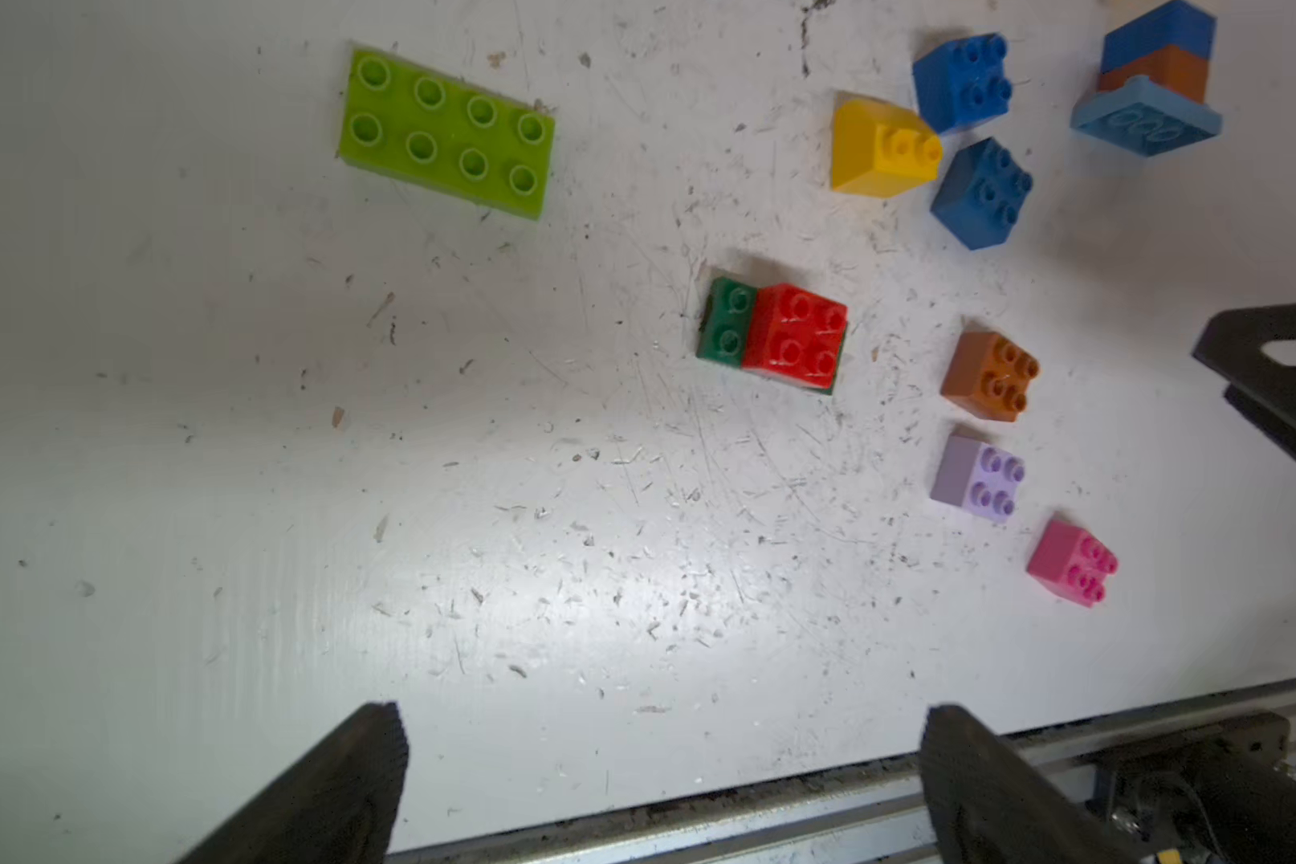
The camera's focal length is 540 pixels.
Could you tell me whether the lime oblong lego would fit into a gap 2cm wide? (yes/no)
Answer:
no
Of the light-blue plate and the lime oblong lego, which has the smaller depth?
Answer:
the lime oblong lego
